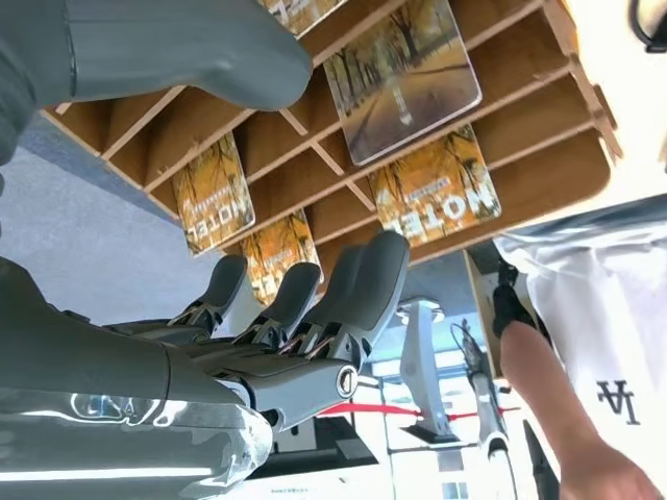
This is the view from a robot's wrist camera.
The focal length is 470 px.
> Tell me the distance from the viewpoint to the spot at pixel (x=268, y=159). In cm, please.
22.6
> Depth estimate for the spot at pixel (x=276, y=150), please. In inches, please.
8.8
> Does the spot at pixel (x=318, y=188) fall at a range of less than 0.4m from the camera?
Yep.
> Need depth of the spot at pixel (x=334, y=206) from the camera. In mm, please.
255
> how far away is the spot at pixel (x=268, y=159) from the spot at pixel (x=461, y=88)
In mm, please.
96
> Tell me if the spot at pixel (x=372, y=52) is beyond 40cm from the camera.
Nope.
